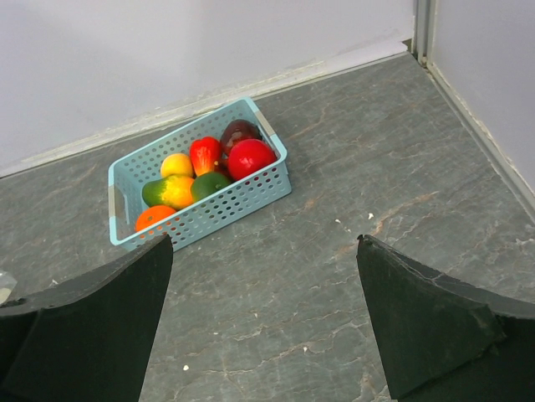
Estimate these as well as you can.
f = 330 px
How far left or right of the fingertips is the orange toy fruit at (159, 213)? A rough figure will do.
0.17 meters left

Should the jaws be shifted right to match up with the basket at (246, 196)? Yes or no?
No

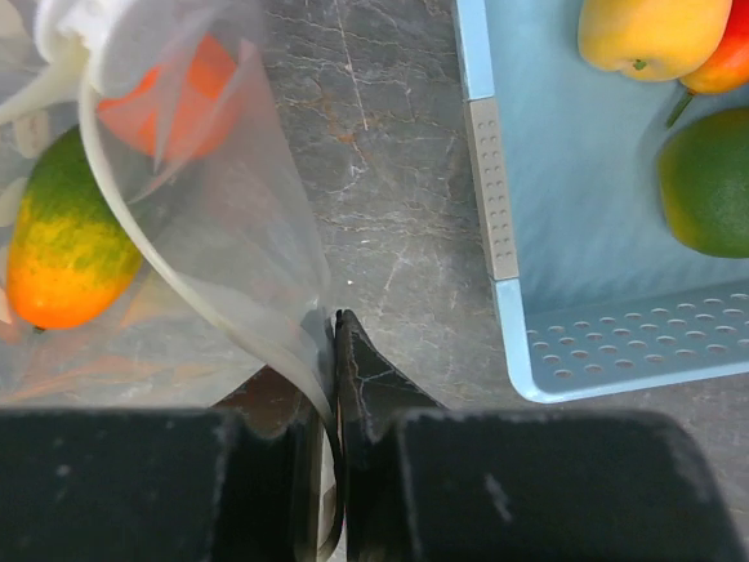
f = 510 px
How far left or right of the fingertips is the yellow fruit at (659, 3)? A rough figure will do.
0.14 meters right

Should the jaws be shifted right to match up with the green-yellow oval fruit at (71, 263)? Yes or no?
No

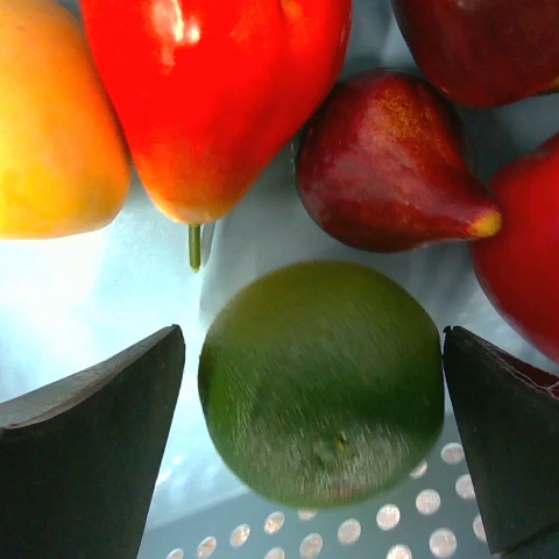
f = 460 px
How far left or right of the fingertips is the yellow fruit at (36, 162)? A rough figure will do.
0.06 meters left

